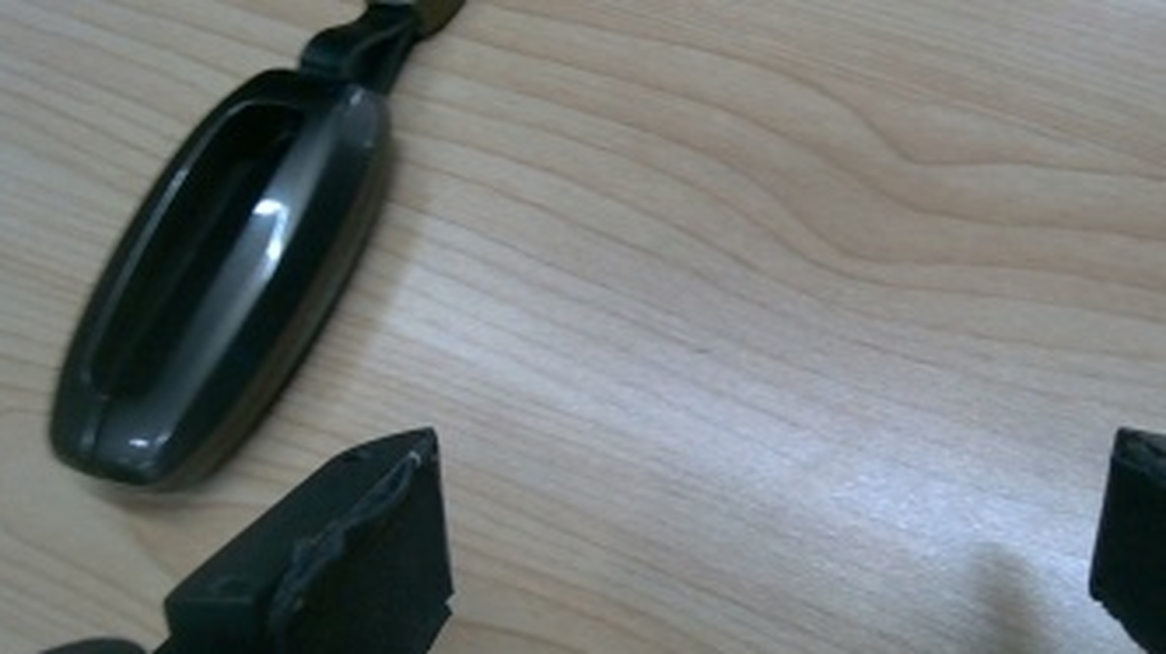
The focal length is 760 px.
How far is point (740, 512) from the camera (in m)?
0.126
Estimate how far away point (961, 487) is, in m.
0.124
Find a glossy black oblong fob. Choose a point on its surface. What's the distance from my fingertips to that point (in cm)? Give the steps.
Where the fingertips would meet: pixel (762, 463), depth ≈ 11.2 cm
Glossy black oblong fob: pixel (225, 271), depth ≈ 13.2 cm
Ahead = object depth − fingertip depth = 13.2 − 11.2 = 2.0 cm
Right of the fingertips ≈ -9.2 cm
Down from the fingertips ≈ -3.2 cm
Total distance = √(ahead² + right² + down²) = √(2.0² + (-9.2)² + (-3.2)²) = 9.9 cm
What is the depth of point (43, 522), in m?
0.139
